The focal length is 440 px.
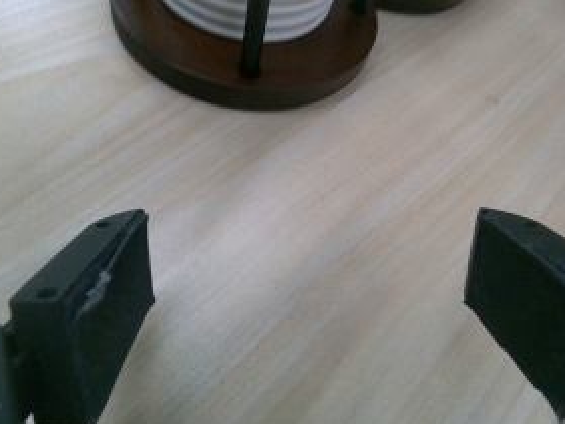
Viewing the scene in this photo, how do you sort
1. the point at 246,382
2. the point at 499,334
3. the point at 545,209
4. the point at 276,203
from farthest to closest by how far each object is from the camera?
the point at 545,209
the point at 276,203
the point at 246,382
the point at 499,334

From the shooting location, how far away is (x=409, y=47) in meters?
0.196

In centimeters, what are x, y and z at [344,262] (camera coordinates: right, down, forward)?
(1.9, 1.5, 13.4)

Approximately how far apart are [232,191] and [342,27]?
0.088 m

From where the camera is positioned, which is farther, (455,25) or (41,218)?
(455,25)

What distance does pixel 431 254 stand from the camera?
0.143 m

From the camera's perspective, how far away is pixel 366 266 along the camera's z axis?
0.443 ft

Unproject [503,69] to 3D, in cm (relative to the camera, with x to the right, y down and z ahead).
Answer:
(10.2, -6.6, 20.3)

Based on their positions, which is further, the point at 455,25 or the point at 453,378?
the point at 455,25

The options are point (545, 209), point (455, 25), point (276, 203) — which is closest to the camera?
point (276, 203)

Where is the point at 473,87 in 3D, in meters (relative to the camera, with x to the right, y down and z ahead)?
(0.083, -0.054, 0.191)

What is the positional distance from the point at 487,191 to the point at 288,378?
10.2 cm

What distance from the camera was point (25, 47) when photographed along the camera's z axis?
148 mm

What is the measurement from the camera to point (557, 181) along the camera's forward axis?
0.173m

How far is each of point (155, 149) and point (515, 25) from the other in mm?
198

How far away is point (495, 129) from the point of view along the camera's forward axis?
0.594 ft

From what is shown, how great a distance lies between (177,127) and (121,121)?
18mm

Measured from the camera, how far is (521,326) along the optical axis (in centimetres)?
8.0

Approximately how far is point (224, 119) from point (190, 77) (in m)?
0.018

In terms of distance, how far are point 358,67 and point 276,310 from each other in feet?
0.332

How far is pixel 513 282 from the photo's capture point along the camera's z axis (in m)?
0.081

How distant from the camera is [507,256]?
8.3cm

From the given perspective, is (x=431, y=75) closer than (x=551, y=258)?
No
